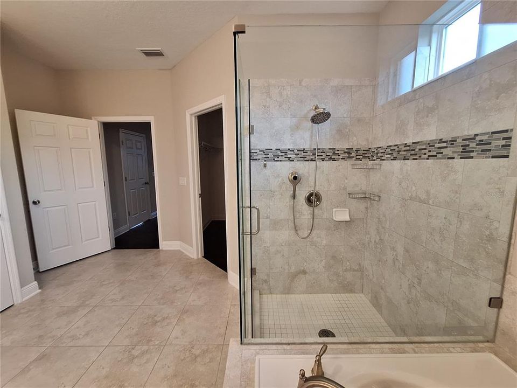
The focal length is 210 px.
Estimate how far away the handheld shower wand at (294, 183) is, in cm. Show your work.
Edge pixels: (299, 173), (291, 199)
Real size ≈ 26.8 cm
Apparent size = √((299 - 291)² + (199 - 173)²) = 27 px
Depth = focal length × real size / apparent size = 210 × 26.8 / 27 = 208.4 cm
